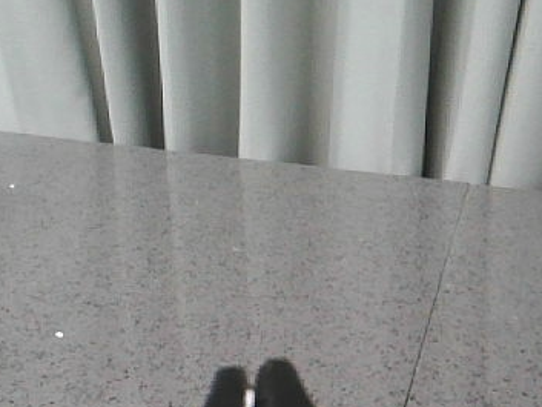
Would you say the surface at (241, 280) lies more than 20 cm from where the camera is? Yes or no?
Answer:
yes
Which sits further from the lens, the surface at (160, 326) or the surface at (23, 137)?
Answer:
surface at (23, 137)
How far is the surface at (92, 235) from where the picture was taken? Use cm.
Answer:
60.2
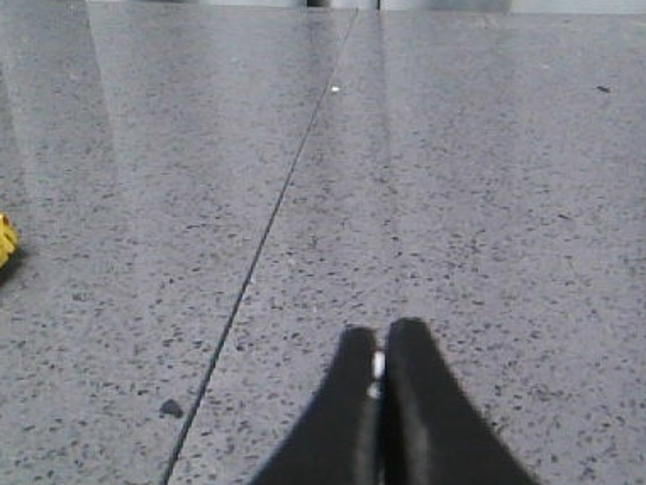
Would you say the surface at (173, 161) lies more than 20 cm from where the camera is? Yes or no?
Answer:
yes
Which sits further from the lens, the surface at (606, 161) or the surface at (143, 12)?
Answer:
surface at (143, 12)
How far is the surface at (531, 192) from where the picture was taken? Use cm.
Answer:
36.9
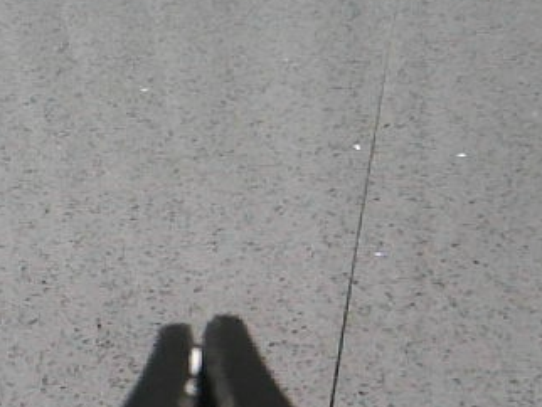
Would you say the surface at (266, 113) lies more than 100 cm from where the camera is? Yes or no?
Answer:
no
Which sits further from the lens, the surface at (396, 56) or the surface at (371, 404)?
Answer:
surface at (396, 56)
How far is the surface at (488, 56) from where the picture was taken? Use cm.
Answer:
55.6
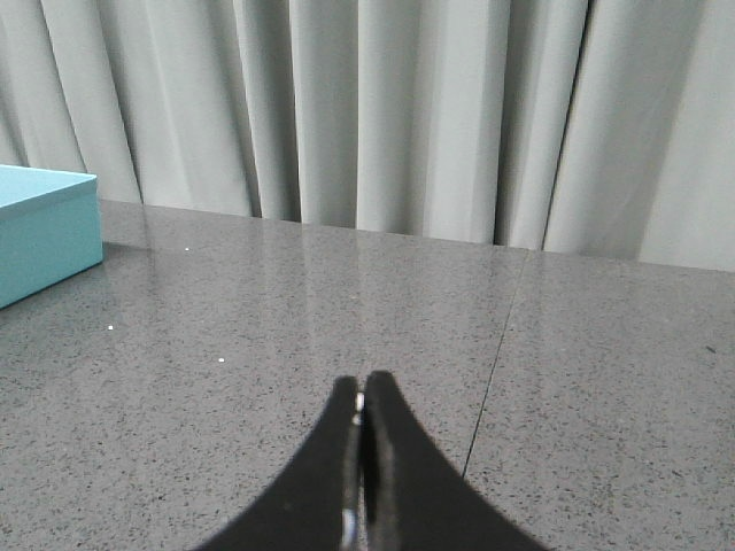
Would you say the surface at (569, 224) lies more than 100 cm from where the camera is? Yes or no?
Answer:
no
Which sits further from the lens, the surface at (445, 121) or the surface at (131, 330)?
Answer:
surface at (445, 121)
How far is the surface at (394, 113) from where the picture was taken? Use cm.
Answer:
72.5
